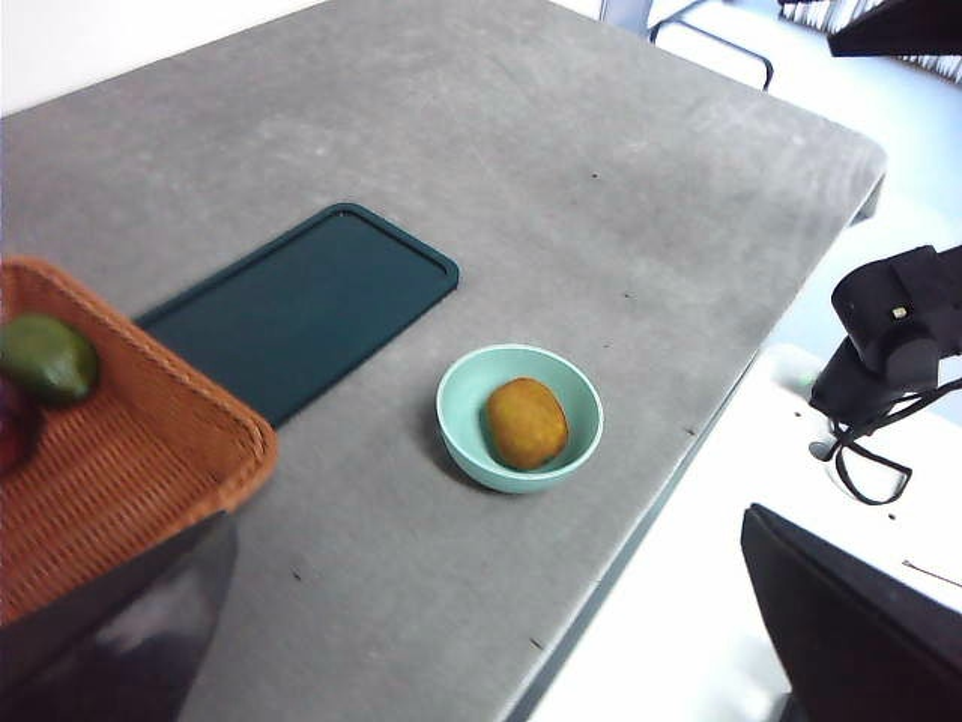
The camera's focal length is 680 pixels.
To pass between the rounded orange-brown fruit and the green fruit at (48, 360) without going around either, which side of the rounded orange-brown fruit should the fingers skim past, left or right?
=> Left.
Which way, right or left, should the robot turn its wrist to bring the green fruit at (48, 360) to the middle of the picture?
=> Left.
